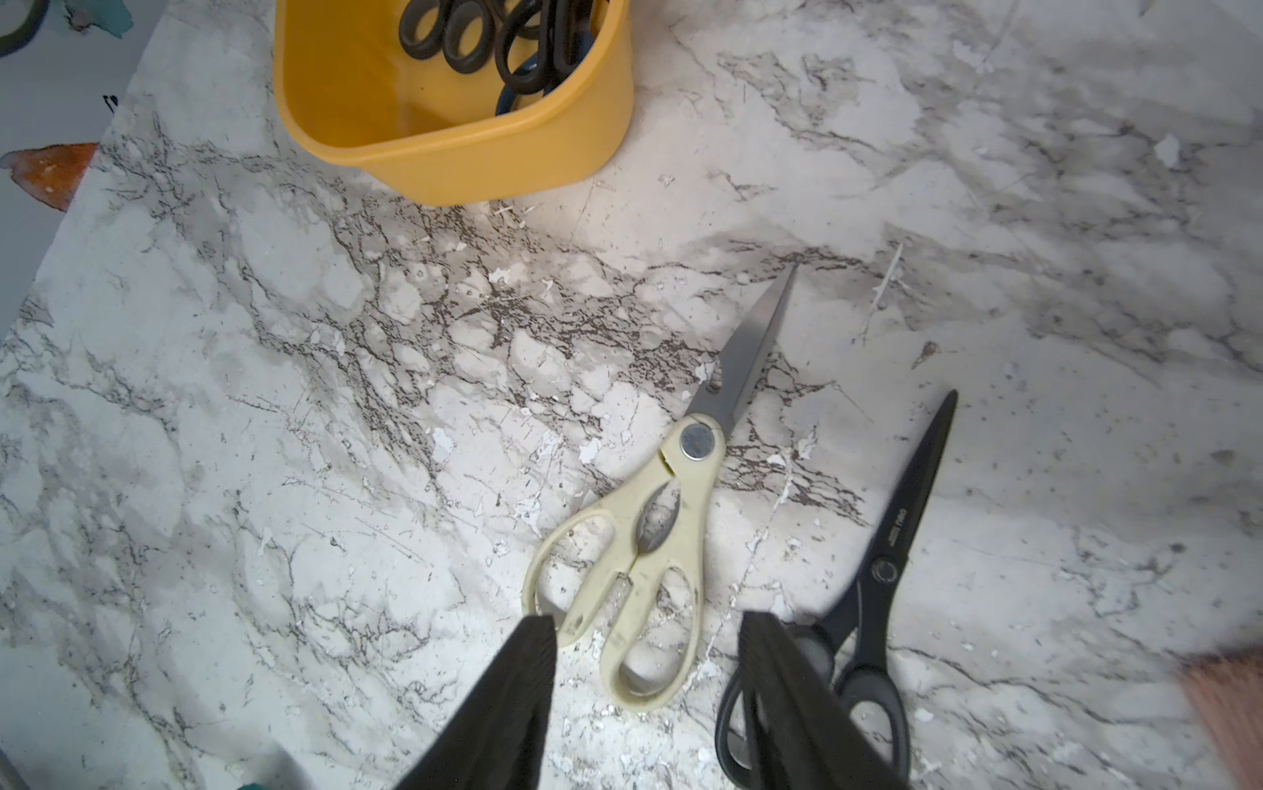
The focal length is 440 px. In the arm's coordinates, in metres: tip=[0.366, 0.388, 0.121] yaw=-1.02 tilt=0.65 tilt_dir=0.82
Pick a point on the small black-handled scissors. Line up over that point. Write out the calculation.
Small black-handled scissors: at (862, 613)
Spot straight below the gripper: (677, 559)
Error right in the picture ≈ 0.073 m
Error up in the picture ≈ -0.017 m
Picture right, in the arm's axes = (cos(yaw), sin(yaw)) = (cos(-1.02), sin(-1.02)) = (0.523, -0.852)
Picture up, in the arm's axes = (-sin(yaw), cos(yaw)) = (0.852, 0.523)
Move = error right × picture right + error up × picture up = 0.073 × (0.523, -0.852) + (-0.017) × (0.852, 0.523) = (0.024, -0.071) m
Goal = tip + move = (0.366, 0.388) + (0.024, -0.071) = (0.390, 0.317) m
Distance to move = √(0.024² + (-0.071)²) = 0.075 m
Lined up before the move (within 0.02 m)? 0.075 ≥ 0.02, so no
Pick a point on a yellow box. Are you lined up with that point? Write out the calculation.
Yellow box: at (388, 113)
Spot straight below the gripper: (677, 559)
Error right in the picture ≈ -0.158 m
Error up in the picture ≈ 0.214 m
Picture right, in the arm's axes = (cos(yaw), sin(yaw)) = (cos(-1.02), sin(-1.02)) = (0.523, -0.852)
Picture up, in the arm's axes = (-sin(yaw), cos(yaw)) = (0.852, 0.523)
Move = error right × picture right + error up × picture up = -0.158 × (0.523, -0.852) + 0.214 × (0.852, 0.523) = (0.100, 0.247) m
Goal = tip + move = (0.366, 0.388) + (0.100, 0.247) = (0.466, 0.635) m
Distance to move = √(0.100² + 0.247²) = 0.266 m
Lined up (within 0.02 m)? 0.266 ≥ 0.02, so no
